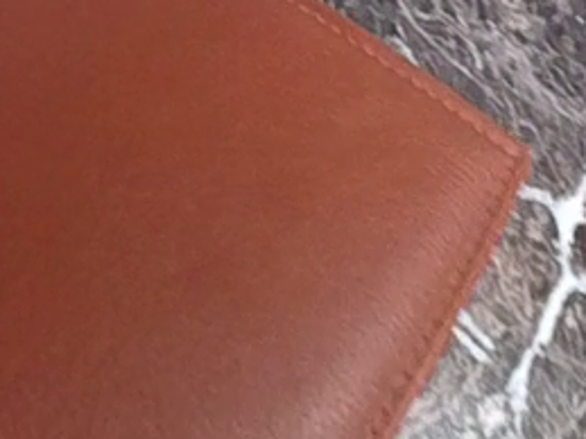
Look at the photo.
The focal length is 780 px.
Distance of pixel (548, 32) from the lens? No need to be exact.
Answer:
~32 cm.
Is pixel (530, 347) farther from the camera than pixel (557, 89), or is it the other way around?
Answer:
Pixel (557, 89).
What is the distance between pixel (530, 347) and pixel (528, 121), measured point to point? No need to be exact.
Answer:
~9 cm.
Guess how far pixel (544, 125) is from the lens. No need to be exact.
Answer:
~29 cm.
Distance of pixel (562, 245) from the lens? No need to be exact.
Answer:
~28 cm.
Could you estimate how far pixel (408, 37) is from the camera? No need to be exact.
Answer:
~29 cm.
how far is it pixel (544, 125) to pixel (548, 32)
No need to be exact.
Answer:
~5 cm.
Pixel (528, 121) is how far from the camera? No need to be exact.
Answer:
~29 cm.
